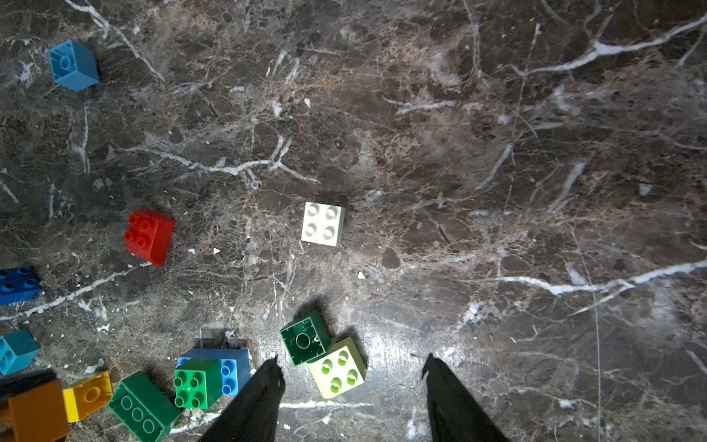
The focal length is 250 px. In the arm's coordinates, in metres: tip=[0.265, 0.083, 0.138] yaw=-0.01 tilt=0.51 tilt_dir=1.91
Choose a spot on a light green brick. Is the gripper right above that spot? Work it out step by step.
Light green brick: pixel (337, 372)
Going straight down, the gripper lands at: (378, 290)
Offset right in the picture ≈ -0.032 m
Offset up in the picture ≈ -0.062 m
Picture right, in the arm's axes = (cos(yaw), sin(yaw)) = (cos(-0.01), sin(-0.01)) = (1.000, -0.010)
Picture up, in the arm's axes = (-sin(yaw), cos(yaw)) = (0.010, 1.000)
Move = offset right * picture right + offset up * picture up = -0.032 * (1.000, -0.010) + (-0.062) * (0.010, 1.000) = (-0.033, -0.062) m
New position = tip + move = (0.265, 0.083) + (-0.033, -0.062) = (0.232, 0.021) m
Distance to move = sqrt((-0.033)^2 + (-0.062)^2) = 0.070 m
Lined up (within 0.02 m)? 0.070 >= 0.02, so no
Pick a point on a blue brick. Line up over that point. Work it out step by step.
Blue brick: pixel (72, 60)
Going straight down, the gripper lands at: (378, 290)
Offset right in the picture ≈ -0.314 m
Offset up in the picture ≈ 0.210 m
Picture right, in the arm's axes = (cos(yaw), sin(yaw)) = (cos(-0.01), sin(-0.01)) = (1.000, -0.010)
Picture up, in the arm's axes = (-sin(yaw), cos(yaw)) = (0.010, 1.000)
Move = offset right * picture right + offset up * picture up = -0.314 * (1.000, -0.010) + 0.210 * (0.010, 1.000) = (-0.312, 0.213) m
New position = tip + move = (0.265, 0.083) + (-0.312, 0.213) = (-0.047, 0.296) m
Distance to move = sqrt((-0.312)^2 + 0.213^2) = 0.378 m
Already lined up (within 0.02 m)? 0.378 >= 0.02, so no
